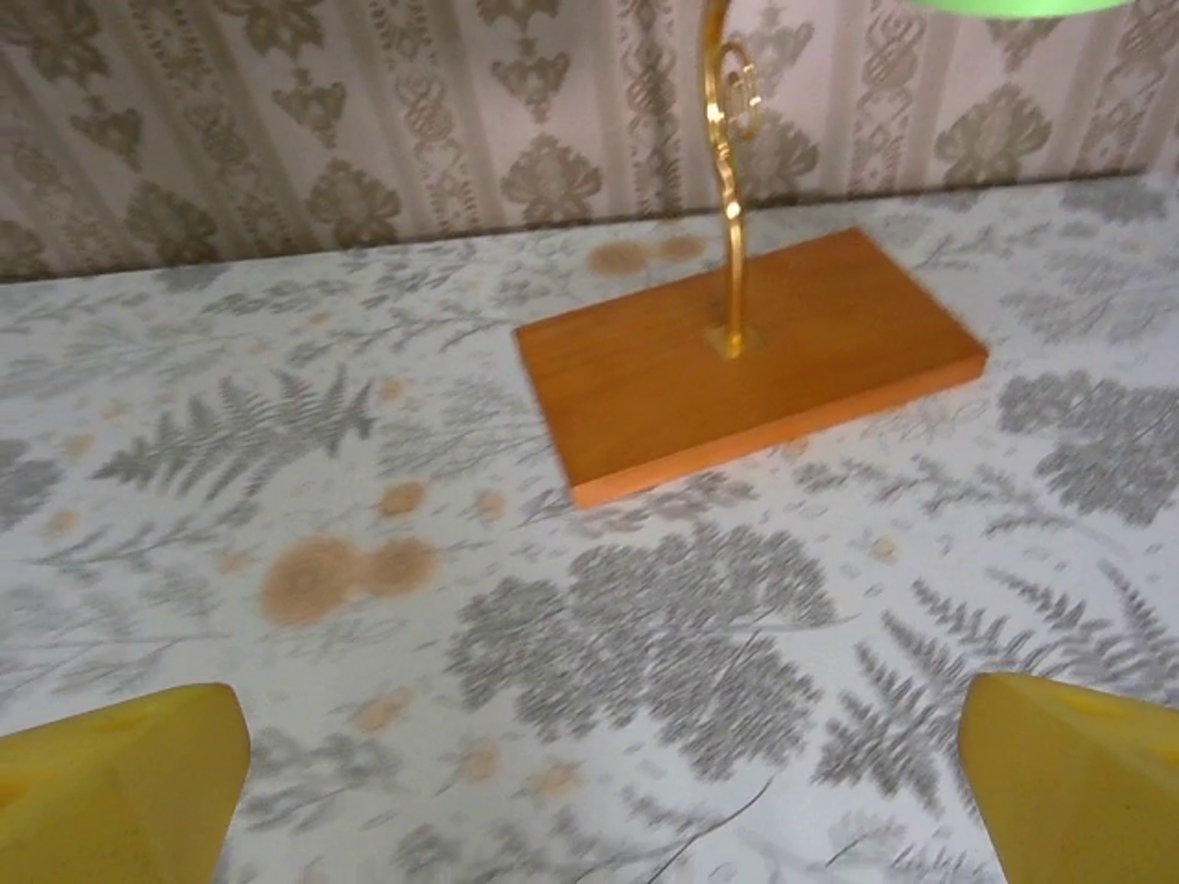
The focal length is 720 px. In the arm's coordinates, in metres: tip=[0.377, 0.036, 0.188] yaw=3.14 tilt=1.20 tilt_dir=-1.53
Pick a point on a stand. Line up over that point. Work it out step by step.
Stand: at (726, 111)
Where the gripper would land: below the picture
Offset right in the picture ≈ 0.055 m
Offset up in the picture ≈ 0.271 m
Picture right, in the arm's axes = (cos(yaw), sin(yaw)) = (cos(3.14), sin(3.14)) = (-1.000, 0.002)
Picture up, in the arm's axes = (-sin(yaw), cos(yaw)) = (-0.002, -1.000)
Move = offset right * picture right + offset up * picture up = 0.055 * (-1.000, 0.002) + 0.271 * (-0.002, -1.000) = (-0.056, -0.271) m
Goal = tip + move = (0.377, 0.036) + (-0.056, -0.271) = (0.321, -0.235) m
Distance to move = sqrt((-0.056)^2 + (-0.271)^2) = 0.277 m
Lined up before the move (within 0.02 m)? 0.277 >= 0.02, so no
